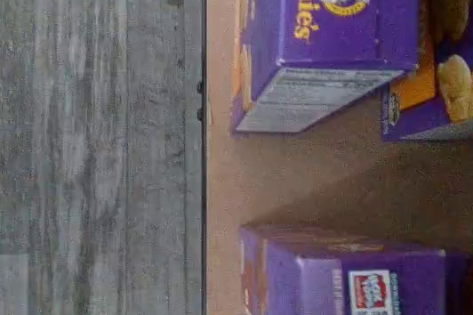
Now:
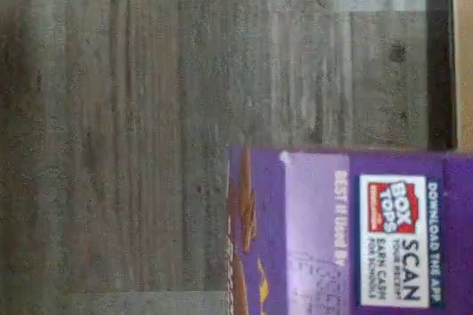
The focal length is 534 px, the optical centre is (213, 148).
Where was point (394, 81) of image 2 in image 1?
[171, 24]
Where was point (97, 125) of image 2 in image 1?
out of view
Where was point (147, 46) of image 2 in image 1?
out of view
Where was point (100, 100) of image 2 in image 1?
out of view
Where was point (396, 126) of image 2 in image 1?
[172, 75]
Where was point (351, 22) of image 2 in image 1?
out of view
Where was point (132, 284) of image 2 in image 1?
out of view
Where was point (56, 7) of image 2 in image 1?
out of view
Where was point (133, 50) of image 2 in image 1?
out of view
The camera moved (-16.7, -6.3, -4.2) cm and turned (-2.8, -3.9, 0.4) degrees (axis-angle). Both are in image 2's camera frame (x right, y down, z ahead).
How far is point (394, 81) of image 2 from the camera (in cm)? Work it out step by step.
Match in image 1: (171, 24)
Lens distortion: small
Without the rotation = (171, 24) rotated by (2.8, 3.9, -0.4) degrees = (206, -3)
Shift in x = 206 - 394 = -188 px
Pixels from centre = 206 - 213 = -7 px
Depth = (focal length * move right - pixels from centre * move ahead) / shift = (534 * (-16.7) - (-7) * (-4.2)) / (-188) = (-8917.8 - 29.4) / (-188) = -8947.2 / (-188) = 47.6 cm
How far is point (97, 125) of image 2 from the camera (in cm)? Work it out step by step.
Match in image 1: out of view, so can't triangulate
Depth: about 48.4 cm
